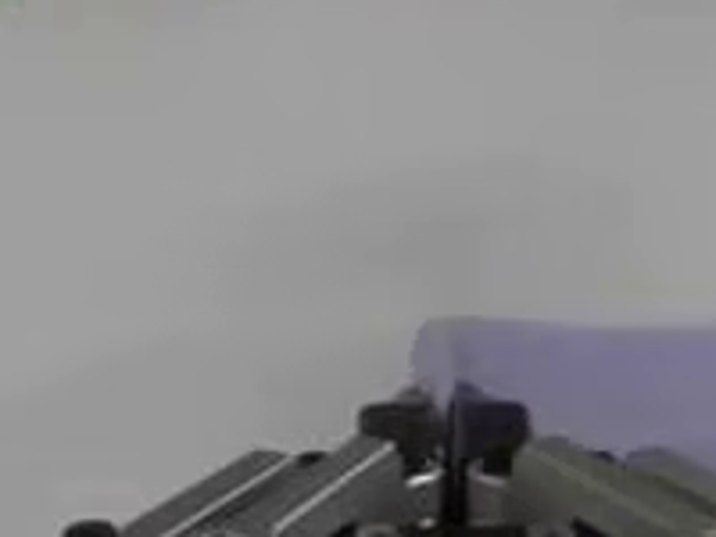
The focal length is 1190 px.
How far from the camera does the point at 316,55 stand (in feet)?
1.281

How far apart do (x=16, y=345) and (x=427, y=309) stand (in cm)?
10.4

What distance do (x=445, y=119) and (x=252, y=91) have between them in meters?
0.062

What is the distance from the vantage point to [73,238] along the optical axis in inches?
12.19

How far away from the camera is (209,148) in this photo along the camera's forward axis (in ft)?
1.136

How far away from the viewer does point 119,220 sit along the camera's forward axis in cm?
31.8

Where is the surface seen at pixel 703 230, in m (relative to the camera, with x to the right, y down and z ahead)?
(0.105, -0.012, 0.359)

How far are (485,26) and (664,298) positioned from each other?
137mm

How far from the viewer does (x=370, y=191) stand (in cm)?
34.5

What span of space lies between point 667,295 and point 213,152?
0.136 m

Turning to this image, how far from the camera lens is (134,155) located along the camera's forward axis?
1.108 ft

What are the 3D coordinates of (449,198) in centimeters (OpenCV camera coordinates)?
(2.7, -2.1, 34.9)

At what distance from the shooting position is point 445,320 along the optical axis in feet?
1.007

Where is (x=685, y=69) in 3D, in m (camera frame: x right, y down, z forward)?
(0.120, -0.073, 0.426)

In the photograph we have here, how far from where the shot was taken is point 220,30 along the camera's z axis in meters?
0.393

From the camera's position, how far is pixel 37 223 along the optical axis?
0.312 metres

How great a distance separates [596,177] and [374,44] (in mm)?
91
